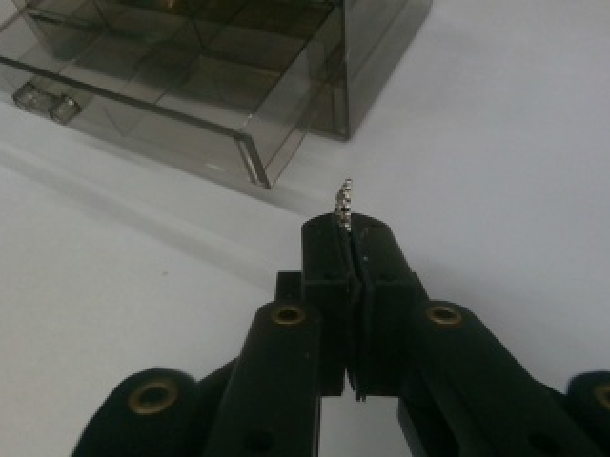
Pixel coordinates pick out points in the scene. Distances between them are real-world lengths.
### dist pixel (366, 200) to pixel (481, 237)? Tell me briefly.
Just about 5.2 centimeters.

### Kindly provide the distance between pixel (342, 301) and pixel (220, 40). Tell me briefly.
Roughly 17.2 centimeters.

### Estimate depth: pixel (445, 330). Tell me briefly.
6.9 centimeters from the camera.

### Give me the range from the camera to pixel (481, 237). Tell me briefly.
The depth is 17.8 centimeters.

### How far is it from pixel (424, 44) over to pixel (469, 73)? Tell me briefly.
Just about 3.8 centimeters.

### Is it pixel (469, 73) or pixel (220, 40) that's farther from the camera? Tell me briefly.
My answer is pixel (469, 73).

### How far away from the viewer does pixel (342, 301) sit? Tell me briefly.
Estimated at 7.8 centimeters.

